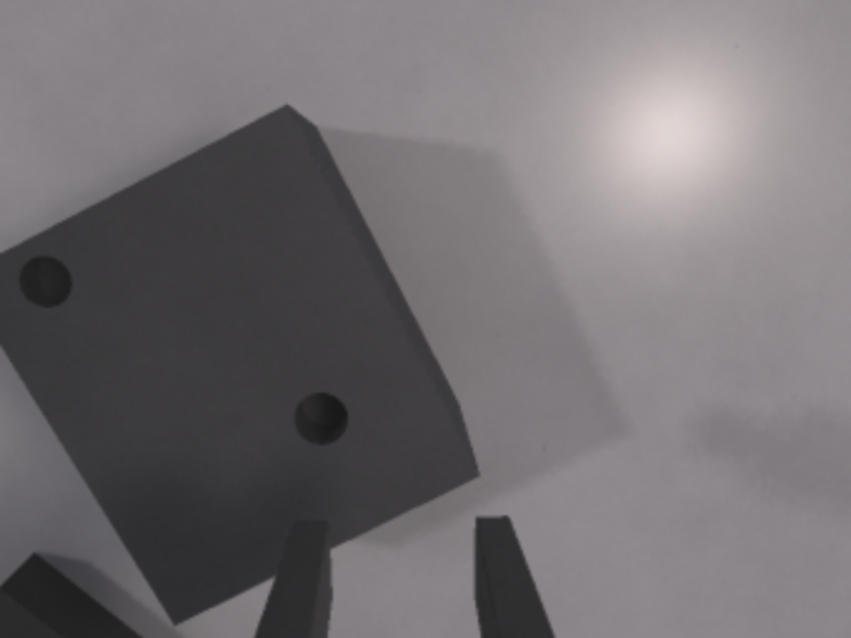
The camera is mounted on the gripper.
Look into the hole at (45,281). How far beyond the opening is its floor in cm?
1 centimeter

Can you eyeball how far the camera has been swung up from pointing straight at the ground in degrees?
10 deg

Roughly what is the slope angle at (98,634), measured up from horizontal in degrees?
90 deg

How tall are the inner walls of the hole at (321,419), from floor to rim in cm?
2 centimeters

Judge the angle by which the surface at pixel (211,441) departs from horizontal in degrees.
0 deg

